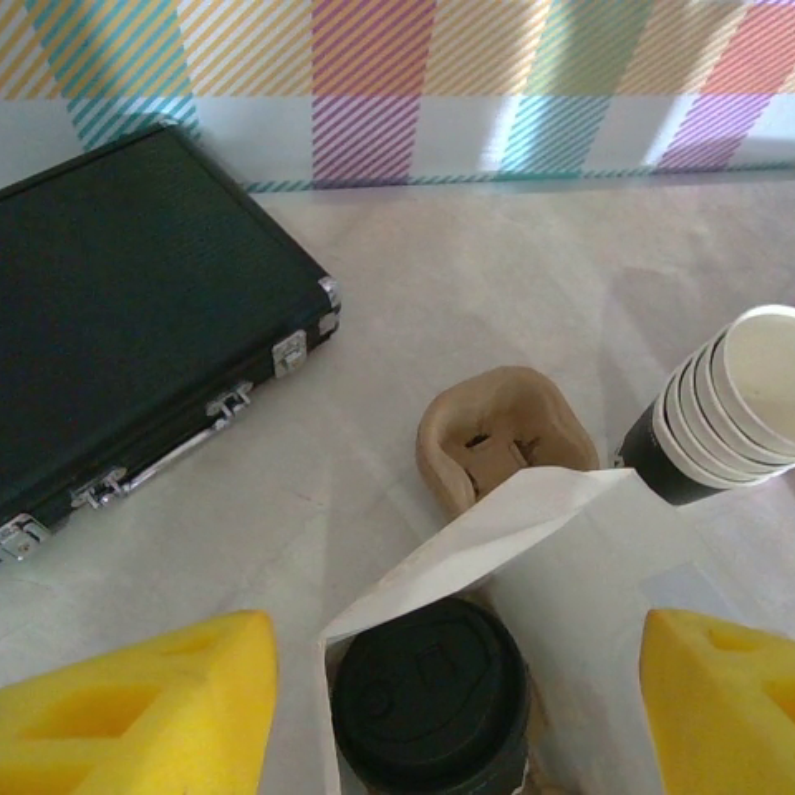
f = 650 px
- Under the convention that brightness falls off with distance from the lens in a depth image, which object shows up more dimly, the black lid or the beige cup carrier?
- The beige cup carrier.
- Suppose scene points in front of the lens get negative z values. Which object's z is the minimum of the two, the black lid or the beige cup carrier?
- The beige cup carrier.
